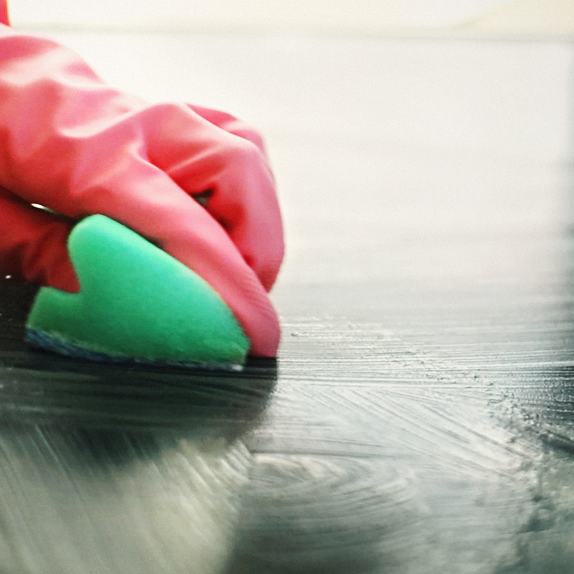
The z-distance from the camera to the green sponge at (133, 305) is 52.1 centimetres.
